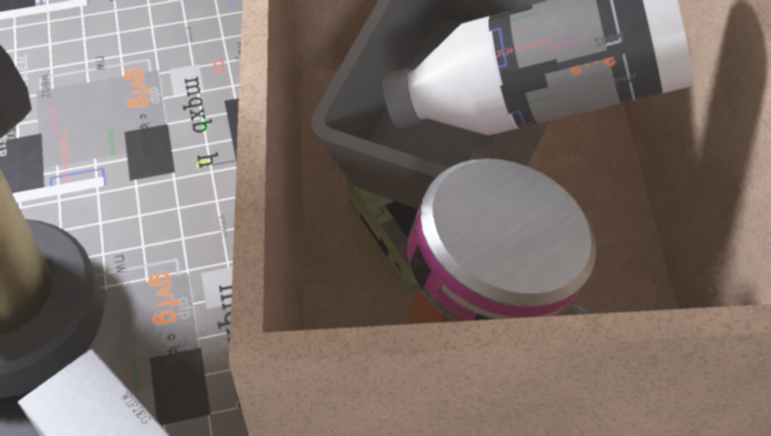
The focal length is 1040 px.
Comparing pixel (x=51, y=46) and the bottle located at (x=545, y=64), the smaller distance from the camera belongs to the bottle located at (x=545, y=64).
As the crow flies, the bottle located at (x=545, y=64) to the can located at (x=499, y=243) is 9 centimetres.
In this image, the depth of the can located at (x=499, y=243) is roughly 47 centimetres.
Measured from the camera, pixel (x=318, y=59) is 77 centimetres away.
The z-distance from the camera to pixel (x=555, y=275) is 47 centimetres.
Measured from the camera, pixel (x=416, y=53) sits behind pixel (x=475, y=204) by 18 centimetres.
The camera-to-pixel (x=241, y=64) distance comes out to 48 centimetres.
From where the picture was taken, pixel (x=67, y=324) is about 61 centimetres away.
